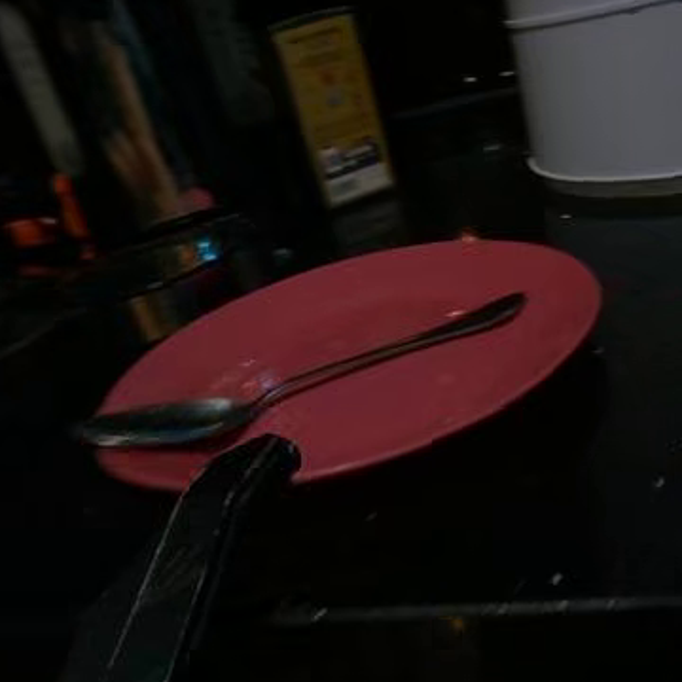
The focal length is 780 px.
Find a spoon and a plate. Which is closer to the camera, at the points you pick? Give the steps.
Spoon: at (194, 419), depth: about 29.1 cm
Plate: at (332, 311), depth: about 39.3 cm
Compare the depths: 29.1 < 39.3
Answer: spoon
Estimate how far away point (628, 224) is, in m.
0.418
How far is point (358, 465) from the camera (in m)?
0.227
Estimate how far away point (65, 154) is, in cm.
52.7
